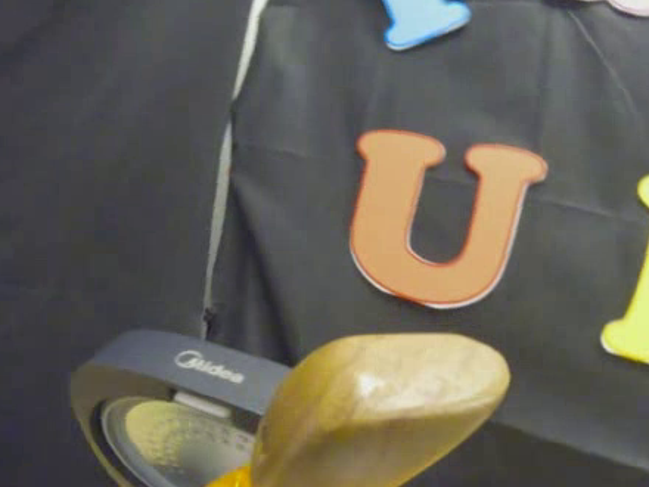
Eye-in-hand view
Q: what is distance of the surface at (x=319, y=195) to the camera
Measure in cm.
A: The camera is separated from the surface at (x=319, y=195) by 89.0 cm.
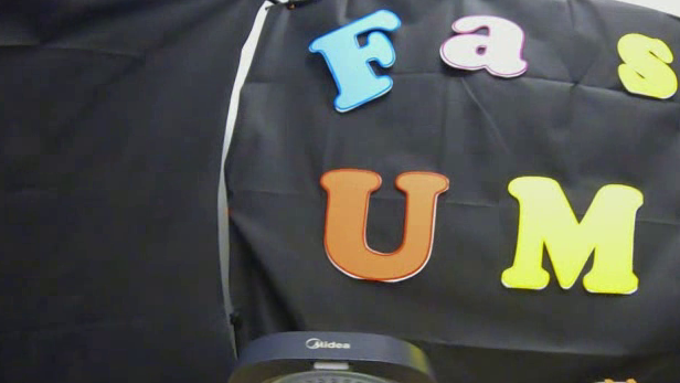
Q: what is distance of the surface at (x=613, y=43) to the camera
Measure in cm.
A: The camera is separated from the surface at (x=613, y=43) by 67.7 cm.
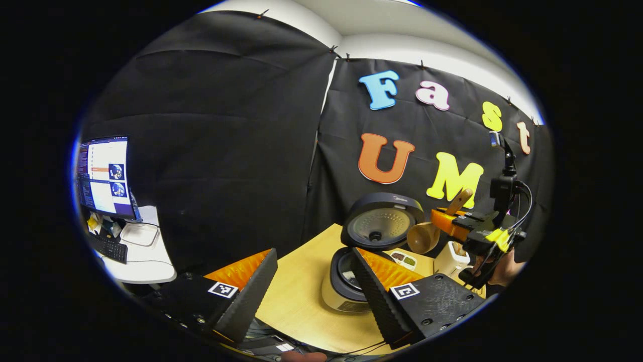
Q: what is distance of the wooden spoon @ (x=424, y=237) to the camera
Measure in cm.
A: The camera is separated from the wooden spoon @ (x=424, y=237) by 33.0 cm.
